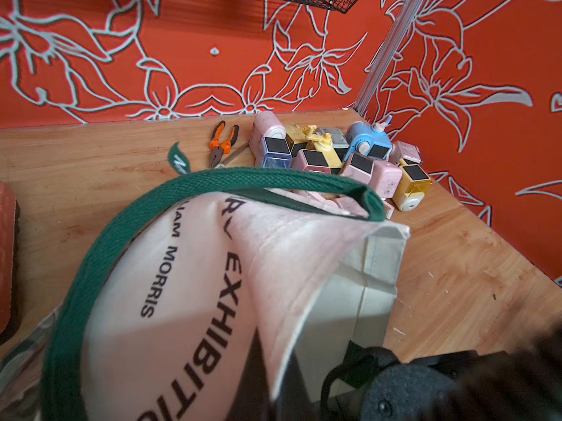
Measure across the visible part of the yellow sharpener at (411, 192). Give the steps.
Physical span ≈ 9.7 cm
Endpoints: (407, 211), (418, 165)
Apparent span = √((418 - 407)² + (211 - 165)²) = 47 px
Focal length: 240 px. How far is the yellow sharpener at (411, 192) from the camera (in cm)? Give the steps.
Distance from the camera = focal length × physical span / apparent span = 240 × 9.7 / 47 = 49.5 cm
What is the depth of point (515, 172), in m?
0.587
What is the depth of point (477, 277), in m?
0.463
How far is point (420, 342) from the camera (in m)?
0.353
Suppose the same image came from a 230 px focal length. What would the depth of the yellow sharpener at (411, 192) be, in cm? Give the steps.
Distance from the camera = focal length × physical span / apparent span = 230 × 9.7 / 47 = 47.5 cm
